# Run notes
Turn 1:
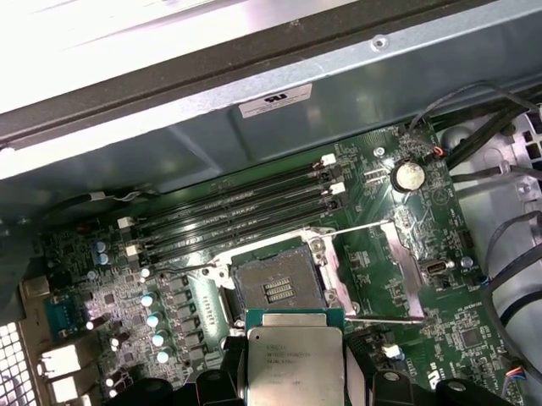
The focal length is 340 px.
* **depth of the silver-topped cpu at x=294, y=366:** 141 millimeters.
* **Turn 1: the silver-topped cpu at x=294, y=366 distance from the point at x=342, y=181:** 139 millimeters.
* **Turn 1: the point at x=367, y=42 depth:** 97 millimeters.
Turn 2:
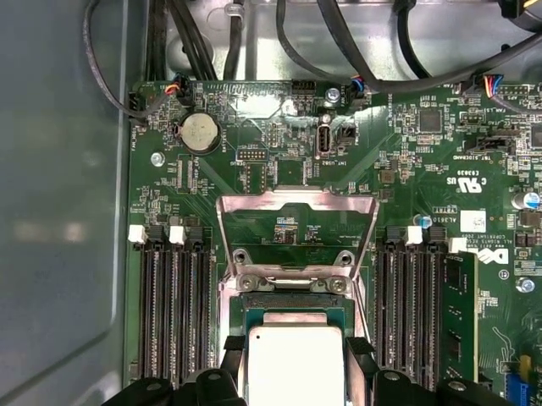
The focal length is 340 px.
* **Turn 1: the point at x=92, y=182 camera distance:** 180 millimeters.
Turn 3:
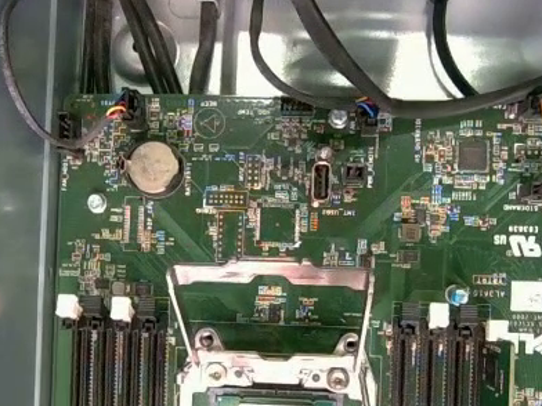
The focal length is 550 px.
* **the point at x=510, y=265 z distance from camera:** 204 millimeters.
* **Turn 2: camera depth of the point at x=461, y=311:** 151 millimeters.
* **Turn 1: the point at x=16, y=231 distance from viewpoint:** 195 millimeters.
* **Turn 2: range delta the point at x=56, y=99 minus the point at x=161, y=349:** -48 millimeters.
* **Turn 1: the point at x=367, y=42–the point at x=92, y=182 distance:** 153 millimeters.
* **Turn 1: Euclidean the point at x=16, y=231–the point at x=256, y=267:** 150 millimeters.
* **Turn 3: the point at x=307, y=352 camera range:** 207 millimeters.
